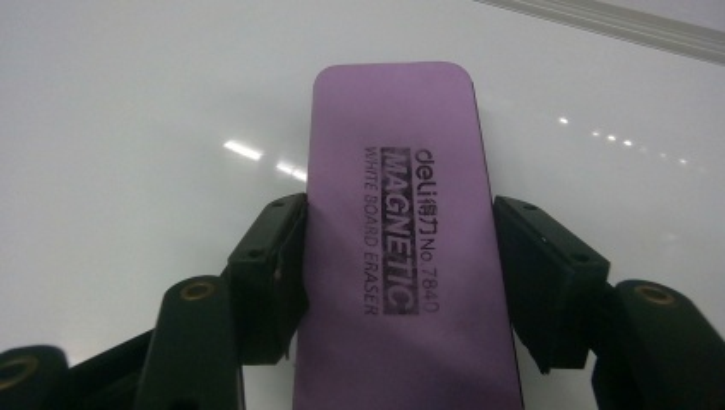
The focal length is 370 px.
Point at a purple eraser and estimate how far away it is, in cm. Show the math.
Position in the image: (406, 344)
Edge pixels: (306, 236), (495, 236)
Apparent span = 495 - 306 = 189 px
Physical span ≈ 4.3 cm
Depth = focal length * physical span / apparent span = 370 * 4.3 / 189 = 8.4 cm
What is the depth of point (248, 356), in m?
0.074
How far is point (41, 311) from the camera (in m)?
0.121
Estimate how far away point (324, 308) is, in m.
0.082
